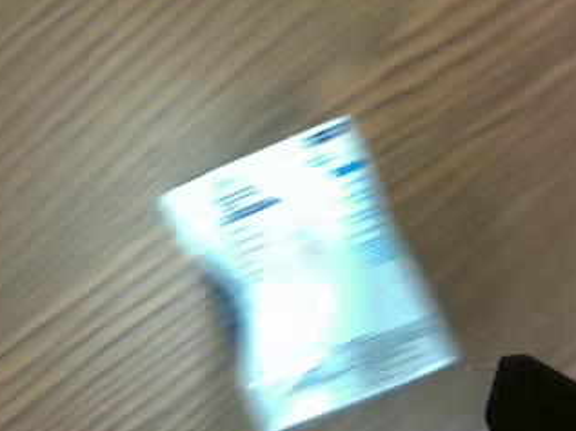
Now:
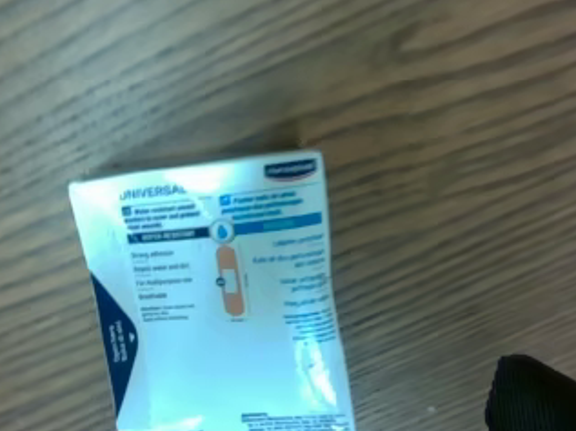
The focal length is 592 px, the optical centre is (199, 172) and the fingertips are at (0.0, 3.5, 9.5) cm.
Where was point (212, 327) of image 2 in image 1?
[298, 275]
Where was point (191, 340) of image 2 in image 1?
[286, 290]
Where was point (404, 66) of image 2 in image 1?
[392, 54]
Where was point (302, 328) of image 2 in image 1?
[371, 252]
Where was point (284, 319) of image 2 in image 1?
[354, 249]
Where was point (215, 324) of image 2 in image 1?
[300, 271]
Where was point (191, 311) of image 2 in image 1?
[278, 268]
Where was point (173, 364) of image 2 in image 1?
[278, 314]
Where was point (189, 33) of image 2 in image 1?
[227, 76]
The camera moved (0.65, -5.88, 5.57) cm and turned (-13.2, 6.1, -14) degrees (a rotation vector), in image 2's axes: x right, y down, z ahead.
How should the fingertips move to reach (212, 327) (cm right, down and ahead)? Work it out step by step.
In image 1: (298, 275)
Lens distortion: small
Corrected for the turn = (298, 275) rotated by (13.2, -6.1, 14) degrees = (223, 151)
Shift in y = 151 - 327 = -176 px
Pixels from centre = 151 - 172 = -21 px
Depth = (focal length * move down - pixels from centre * move ahead) / shift = (592 * (-5.88) - (-21) * 5.57) / (-176) = (-3480.96 - (-116.97)) / (-176) = -3363.99 / (-176) = 19.1 cm
Right of the camera = (x - centre x) * depth / focal length = (212 - 199) * 19.1 / 592 = 0.4 cm
Down from the camera = (y - centre y) * depth / focal length = (327 - 172) * 19.1 / 592 = 5.0 cm
From the fingertips = (right, down, depth) - fingertips = (0.4, 5.0, 19.1) - (0.0, 3.5, 9.5) = (0.4, 1.5, 9.6) cm
Is that point where the fingertips would close? no
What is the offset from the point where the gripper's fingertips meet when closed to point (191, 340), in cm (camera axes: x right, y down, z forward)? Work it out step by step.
In image 1: (286, 290)
Lens distortion: small
Corrected for the turn = (286, 290) rotated by (13.2, -6.1, 14) degrees = (208, 162)
Shift in y = 162 - 340 = -178 px
Pixels from centre = 162 - 172 = -10 px
Depth = (focal length * move down - pixels from centre * move ahead) / shift = (592 * (-5.88) - (-10) * 5.57) / (-178) = (-3480.96 - (-55.7)) / (-178) = -3425.26 / (-178) = 19.2 cm
Right of the camera = (x - centre x) * depth / focal length = (191 - 199) * 19.2 / 592 = -0.3 cm
Down from the camera = (y - centre y) * depth / focal length = (340 - 172) * 19.2 / 592 = 5.4 cm
From the fingertips = (right, down, depth) - fingertips = (-0.3, 5.4, 19.2) - (0.0, 3.5, 9.5) = (-0.3, 1.9, 9.7) cm
Is that point where the fingertips would close? no
